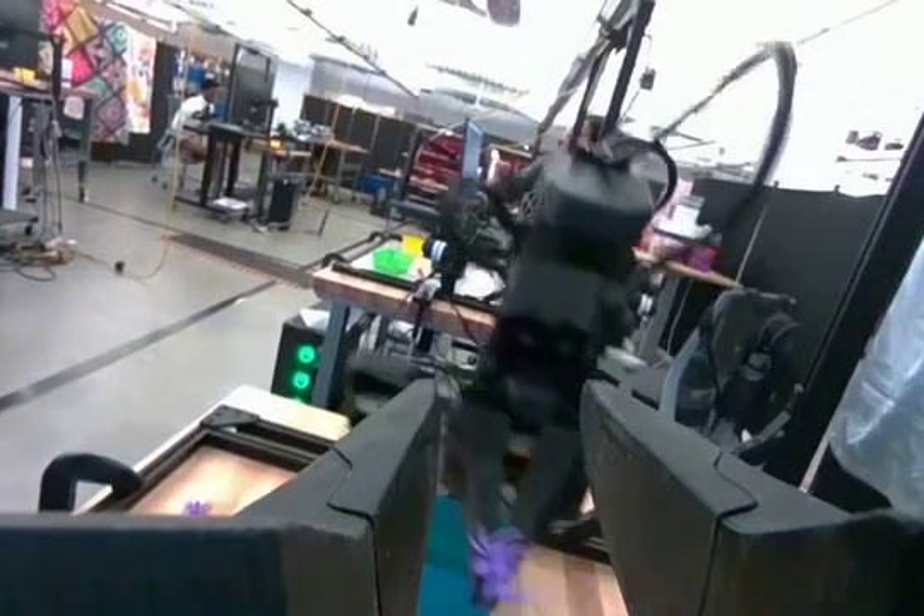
distance from fingertips to the purple spider seen at x=498, y=553? Answer: 127 millimetres.
